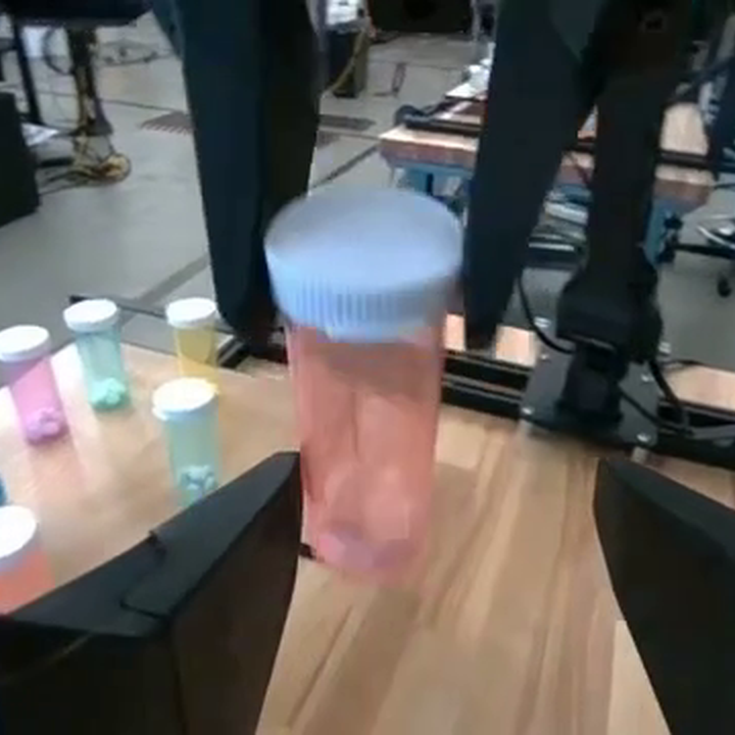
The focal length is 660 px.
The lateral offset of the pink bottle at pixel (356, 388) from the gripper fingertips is 1.7 centimeters to the left.
